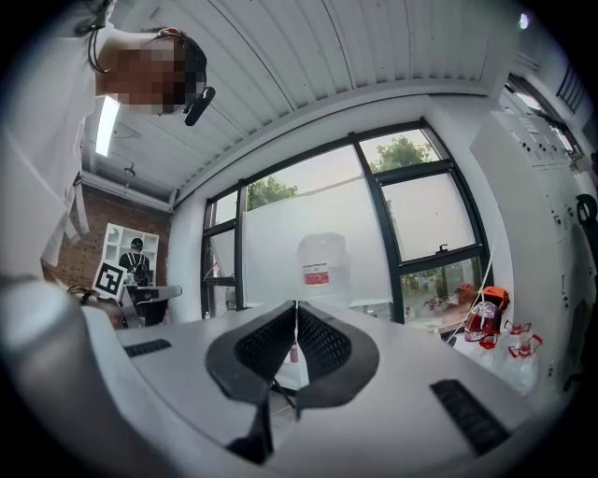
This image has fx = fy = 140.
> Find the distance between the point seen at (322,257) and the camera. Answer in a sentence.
Looking through the camera, the point seen at (322,257) is about 2.2 ft away.
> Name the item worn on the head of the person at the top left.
A dark cap
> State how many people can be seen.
Two
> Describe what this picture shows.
A fisheye view from a gripper with black textured jaws shows a white room with large dark-framed windows, a person in white at the upper left, another person in the background by a brick wall, and plastic bags on the right.
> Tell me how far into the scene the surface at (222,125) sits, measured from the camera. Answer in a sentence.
The distance from the camera to the surface at (222,125) is 4.4 ft.
